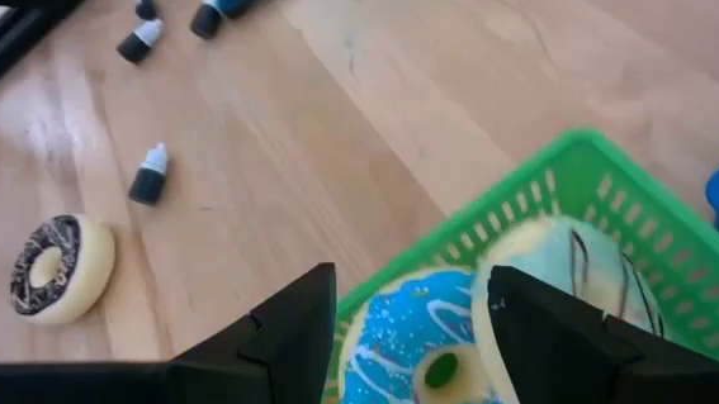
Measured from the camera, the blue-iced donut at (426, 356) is 146 mm away.
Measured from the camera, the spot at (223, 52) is 350 mm away.
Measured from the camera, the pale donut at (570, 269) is 134 mm away.
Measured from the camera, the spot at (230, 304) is 256 mm away.
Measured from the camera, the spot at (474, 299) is 142 mm away.
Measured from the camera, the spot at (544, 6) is 241 mm away.
